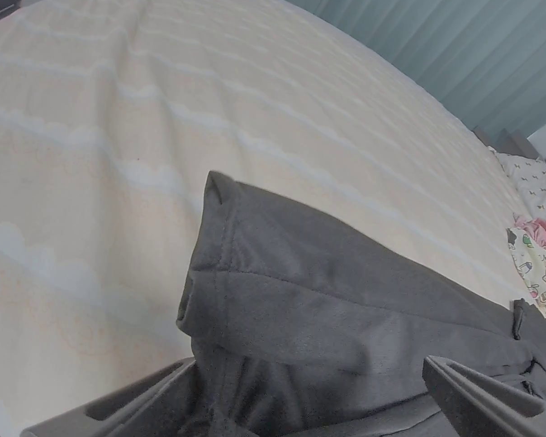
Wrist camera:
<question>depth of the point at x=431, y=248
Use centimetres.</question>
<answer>22.2 cm</answer>
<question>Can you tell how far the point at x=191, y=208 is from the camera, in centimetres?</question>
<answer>14.5 cm</answer>
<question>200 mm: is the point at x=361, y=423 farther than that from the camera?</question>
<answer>no</answer>
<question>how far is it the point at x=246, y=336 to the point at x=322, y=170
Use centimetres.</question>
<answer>16.2 cm</answer>
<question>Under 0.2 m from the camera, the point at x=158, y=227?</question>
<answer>yes</answer>
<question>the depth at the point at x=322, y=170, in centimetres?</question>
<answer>21.6 cm</answer>
